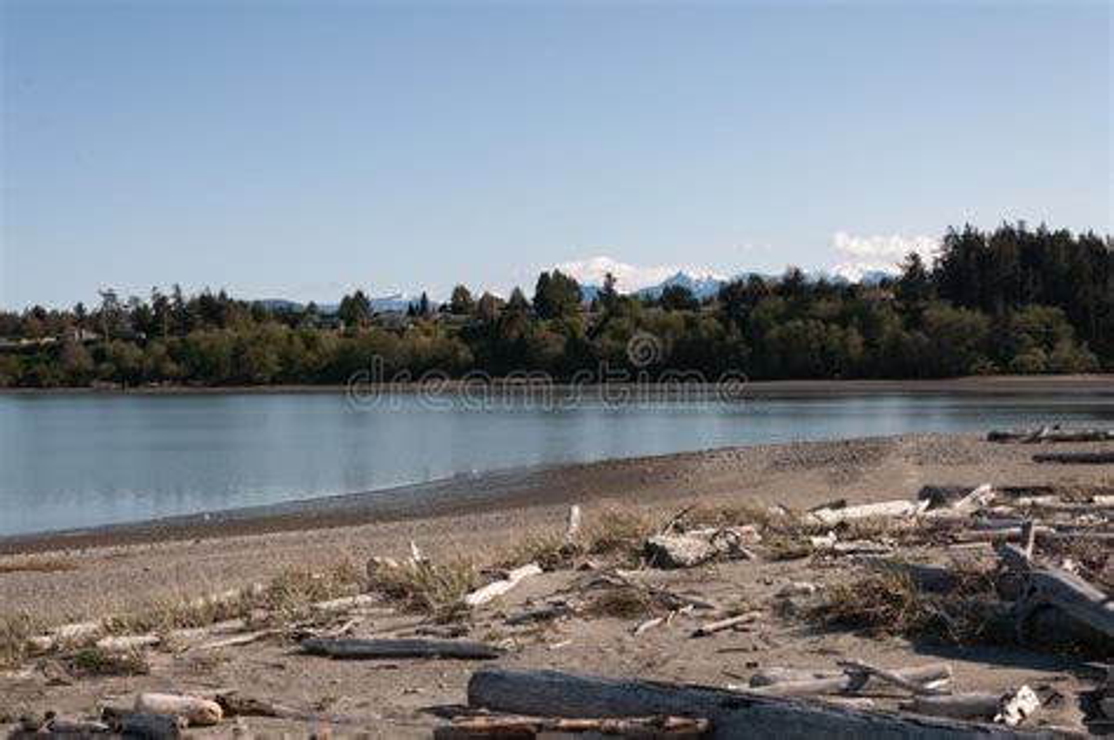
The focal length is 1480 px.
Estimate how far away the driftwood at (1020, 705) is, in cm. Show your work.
Endpoints: (995, 723), (1034, 689)
Actual size ≈ 26.7 cm
Size in the image = √((1034 - 995)² + (723 - 689)²) = 52 px
Distance = focal length × actual size / size in the image = 1480 × 26.7 / 52 = 759.9 cm
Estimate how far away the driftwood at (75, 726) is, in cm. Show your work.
Endpoints: (48, 725), (111, 730)
Actual size ≈ 35.9 cm
Size in the image = √((111 - 48)² + (730 - 725)²) = 63 px
Distance = focal length × actual size / size in the image = 1480 × 35.9 / 63 = 843.4 cm
